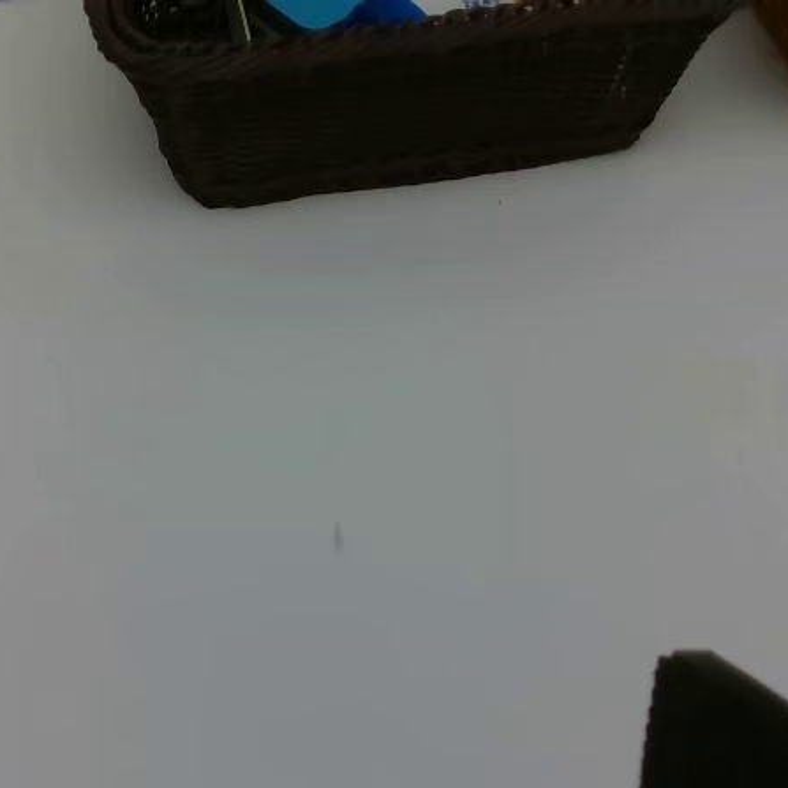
<question>Are the gripper fingertips closer than 800 millimetres to the dark basket at x=401, y=124? Yes or no?</question>
<answer>yes</answer>
